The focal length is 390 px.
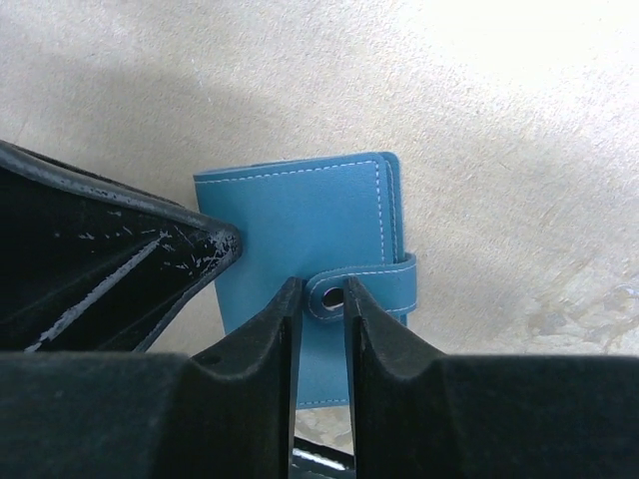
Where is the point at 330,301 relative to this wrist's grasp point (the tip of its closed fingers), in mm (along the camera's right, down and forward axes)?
(3, 6, 4)

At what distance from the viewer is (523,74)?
0.142 metres

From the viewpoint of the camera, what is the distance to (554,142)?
149mm

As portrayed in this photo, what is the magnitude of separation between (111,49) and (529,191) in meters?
0.172

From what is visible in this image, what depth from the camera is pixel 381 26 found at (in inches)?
5.54

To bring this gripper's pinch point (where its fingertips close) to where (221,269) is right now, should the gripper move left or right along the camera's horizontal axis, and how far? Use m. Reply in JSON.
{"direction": "left", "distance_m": 0.035}

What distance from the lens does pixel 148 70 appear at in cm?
15.0

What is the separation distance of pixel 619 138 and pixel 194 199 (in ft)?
0.554

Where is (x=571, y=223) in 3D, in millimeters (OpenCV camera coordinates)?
(100, -9, 158)

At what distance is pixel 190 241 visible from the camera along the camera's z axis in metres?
0.121

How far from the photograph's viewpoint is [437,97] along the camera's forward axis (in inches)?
5.77

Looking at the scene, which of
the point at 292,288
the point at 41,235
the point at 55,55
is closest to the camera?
the point at 41,235

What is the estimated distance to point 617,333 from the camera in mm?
171

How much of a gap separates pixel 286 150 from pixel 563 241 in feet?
0.392

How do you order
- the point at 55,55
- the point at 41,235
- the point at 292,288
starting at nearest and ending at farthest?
the point at 41,235, the point at 292,288, the point at 55,55

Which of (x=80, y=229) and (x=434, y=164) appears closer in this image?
(x=80, y=229)

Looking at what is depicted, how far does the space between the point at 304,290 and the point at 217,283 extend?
0.036 meters

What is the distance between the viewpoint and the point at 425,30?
140 millimetres

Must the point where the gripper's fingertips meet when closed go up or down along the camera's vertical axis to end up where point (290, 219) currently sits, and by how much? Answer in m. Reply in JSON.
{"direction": "up", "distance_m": 0.025}

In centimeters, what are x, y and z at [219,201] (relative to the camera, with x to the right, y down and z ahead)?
(-4.0, -1.6, 14.5)

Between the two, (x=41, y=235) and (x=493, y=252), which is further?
(x=493, y=252)

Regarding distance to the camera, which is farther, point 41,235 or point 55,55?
point 55,55

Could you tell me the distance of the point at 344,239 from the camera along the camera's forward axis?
0.147 m

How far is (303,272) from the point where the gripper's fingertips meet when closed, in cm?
1.0

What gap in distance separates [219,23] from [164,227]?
83mm

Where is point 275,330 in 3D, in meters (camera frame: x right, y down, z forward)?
(-0.012, 0.020, 0.093)
